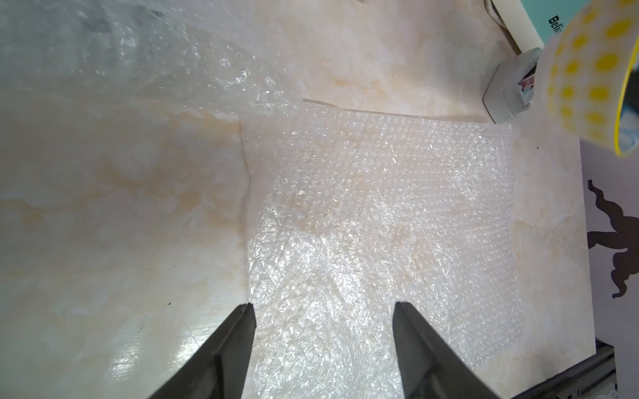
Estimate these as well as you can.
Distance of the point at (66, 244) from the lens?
About 13.8 centimeters from the camera.
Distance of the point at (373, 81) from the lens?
About 25.4 centimeters from the camera.
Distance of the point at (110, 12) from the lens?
About 9.6 centimeters from the camera.
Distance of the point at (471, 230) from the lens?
About 30.3 centimeters from the camera.
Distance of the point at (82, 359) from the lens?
About 13.7 centimeters from the camera.
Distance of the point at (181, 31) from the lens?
About 11.5 centimeters from the camera.
